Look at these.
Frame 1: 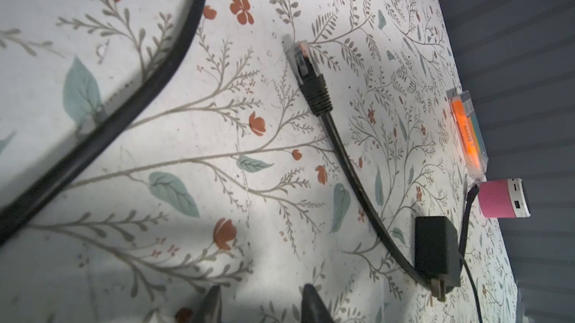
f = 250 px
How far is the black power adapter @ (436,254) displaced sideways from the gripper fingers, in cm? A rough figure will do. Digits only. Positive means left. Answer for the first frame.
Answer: -15
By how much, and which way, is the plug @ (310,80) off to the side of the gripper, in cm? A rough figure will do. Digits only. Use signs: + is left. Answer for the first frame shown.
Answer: -3
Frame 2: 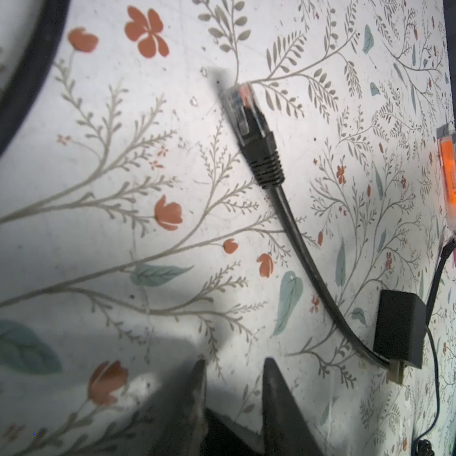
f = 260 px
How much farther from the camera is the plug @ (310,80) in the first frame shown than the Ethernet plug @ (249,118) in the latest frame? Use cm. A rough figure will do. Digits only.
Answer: 5
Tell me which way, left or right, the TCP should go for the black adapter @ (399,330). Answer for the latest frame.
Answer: right
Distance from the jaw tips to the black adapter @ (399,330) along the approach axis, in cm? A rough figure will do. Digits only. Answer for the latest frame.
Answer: 8
